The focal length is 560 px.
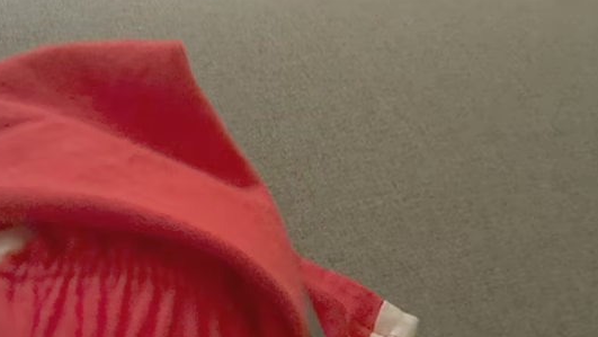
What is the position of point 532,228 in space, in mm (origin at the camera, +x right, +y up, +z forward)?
(112, -30, 278)

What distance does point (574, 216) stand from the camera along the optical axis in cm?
28.8

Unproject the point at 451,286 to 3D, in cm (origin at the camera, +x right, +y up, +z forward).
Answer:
(6.6, -5.2, 24.6)

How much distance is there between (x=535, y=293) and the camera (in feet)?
0.840

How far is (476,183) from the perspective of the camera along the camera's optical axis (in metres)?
0.281

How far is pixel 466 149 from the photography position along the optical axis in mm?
286

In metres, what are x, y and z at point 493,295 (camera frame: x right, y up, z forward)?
(0.085, -0.056, 0.249)

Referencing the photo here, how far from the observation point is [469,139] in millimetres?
287

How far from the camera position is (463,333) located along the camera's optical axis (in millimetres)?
233

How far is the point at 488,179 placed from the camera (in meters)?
0.284

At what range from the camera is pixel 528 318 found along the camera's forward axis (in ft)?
0.809

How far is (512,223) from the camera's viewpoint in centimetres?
27.6
